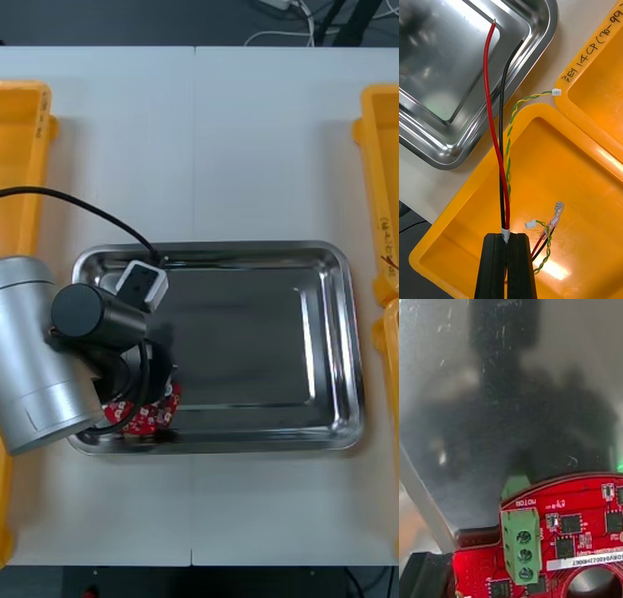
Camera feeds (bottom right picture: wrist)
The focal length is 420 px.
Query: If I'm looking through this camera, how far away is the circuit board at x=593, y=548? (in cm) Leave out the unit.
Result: 13.4
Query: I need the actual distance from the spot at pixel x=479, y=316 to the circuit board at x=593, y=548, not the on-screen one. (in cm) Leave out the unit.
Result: 7.7
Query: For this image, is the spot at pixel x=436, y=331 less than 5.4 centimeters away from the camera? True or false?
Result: False.
